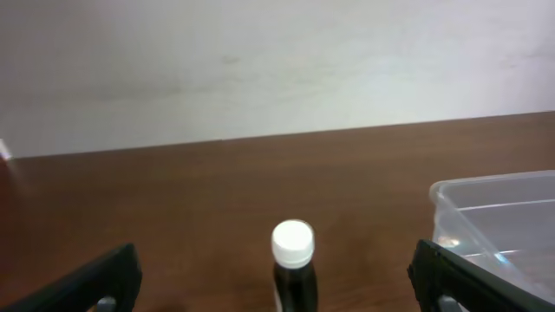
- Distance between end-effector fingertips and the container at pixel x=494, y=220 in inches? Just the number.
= 12.1
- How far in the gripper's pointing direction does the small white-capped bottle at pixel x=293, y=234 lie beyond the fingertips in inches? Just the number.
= 3.4
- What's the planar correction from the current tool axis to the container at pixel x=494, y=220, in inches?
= right: 9.0, then down: 4.7
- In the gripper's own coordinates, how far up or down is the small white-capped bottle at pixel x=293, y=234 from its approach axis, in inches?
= down: 2.6
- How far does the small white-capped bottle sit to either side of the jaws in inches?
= right: 0.5
